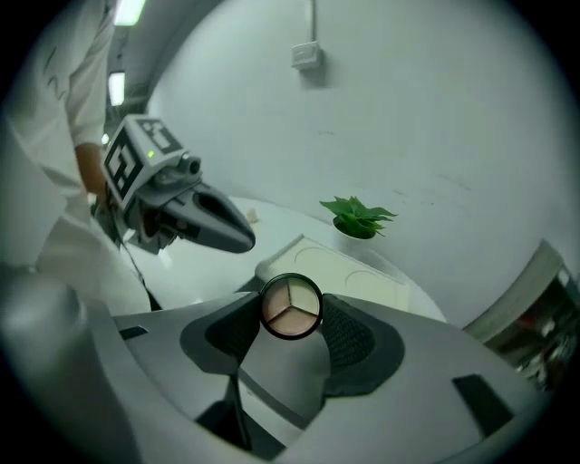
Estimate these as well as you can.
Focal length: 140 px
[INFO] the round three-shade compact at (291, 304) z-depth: 95 millimeters.
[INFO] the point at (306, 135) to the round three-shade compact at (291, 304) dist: 496 millimeters.
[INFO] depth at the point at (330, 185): 449 millimeters.
